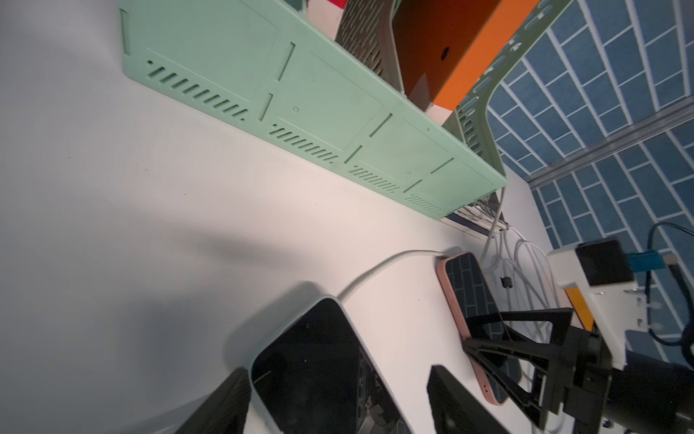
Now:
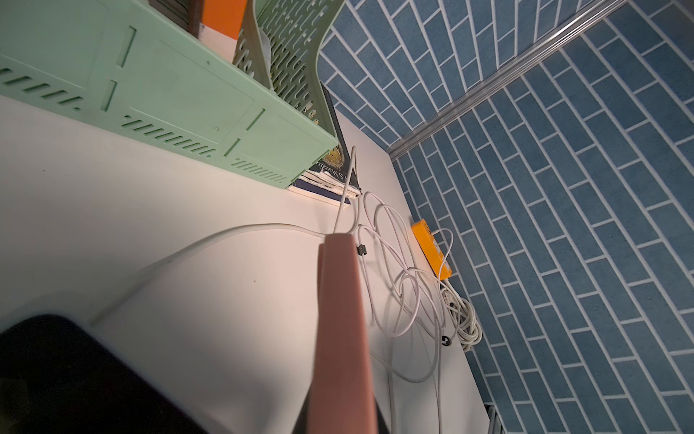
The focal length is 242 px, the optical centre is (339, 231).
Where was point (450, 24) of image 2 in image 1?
[644, 39]
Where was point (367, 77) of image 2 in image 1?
[516, 106]
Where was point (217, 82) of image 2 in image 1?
[427, 141]
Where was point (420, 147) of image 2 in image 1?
[574, 177]
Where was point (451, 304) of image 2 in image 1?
hidden
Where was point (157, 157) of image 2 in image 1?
[362, 192]
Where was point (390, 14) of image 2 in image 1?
[560, 42]
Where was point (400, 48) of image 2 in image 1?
[566, 73]
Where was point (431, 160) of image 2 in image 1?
[590, 192]
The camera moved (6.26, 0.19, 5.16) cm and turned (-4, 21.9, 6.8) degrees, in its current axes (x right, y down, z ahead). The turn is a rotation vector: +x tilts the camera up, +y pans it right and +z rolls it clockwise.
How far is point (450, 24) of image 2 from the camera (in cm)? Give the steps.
Same point in image 1: (644, 39)
Lens distortion: small, but non-square pixels can throw off triangulation
Depth ≈ 45.9 cm
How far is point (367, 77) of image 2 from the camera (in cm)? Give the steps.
Same point in image 1: (516, 106)
Lens distortion: small, but non-square pixels can throw off triangulation
Depth ≈ 51.1 cm
